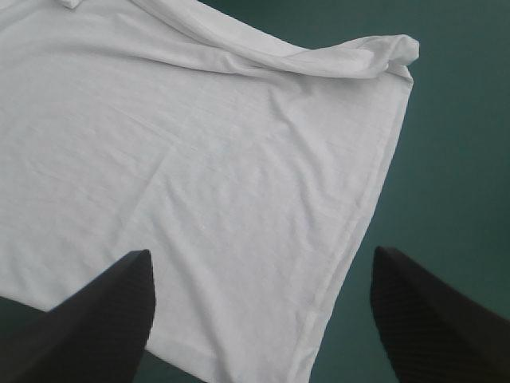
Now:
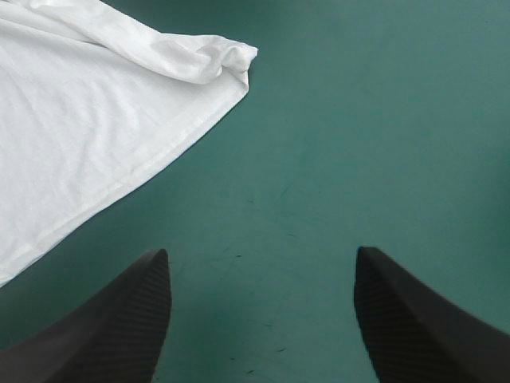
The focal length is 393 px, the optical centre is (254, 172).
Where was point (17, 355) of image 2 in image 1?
on the gripper
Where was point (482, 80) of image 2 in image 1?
[491, 40]
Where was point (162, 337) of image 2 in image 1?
on the gripper
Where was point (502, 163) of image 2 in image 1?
out of view
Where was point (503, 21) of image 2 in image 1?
out of view
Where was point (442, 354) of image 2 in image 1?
on the gripper
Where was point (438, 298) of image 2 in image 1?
on the gripper
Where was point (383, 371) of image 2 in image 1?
on the gripper
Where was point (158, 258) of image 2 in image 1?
on the gripper
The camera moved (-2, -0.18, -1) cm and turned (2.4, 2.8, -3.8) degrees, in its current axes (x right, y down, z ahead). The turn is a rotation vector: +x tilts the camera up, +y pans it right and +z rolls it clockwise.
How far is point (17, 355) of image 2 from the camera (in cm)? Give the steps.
Same point in image 1: it moves with the camera, so can't triangulate
Depth by eye ≈ 6.8 cm
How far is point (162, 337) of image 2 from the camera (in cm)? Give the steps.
Same point in image 1: it moves with the camera, so can't triangulate
Depth by eye ≈ 11.4 cm
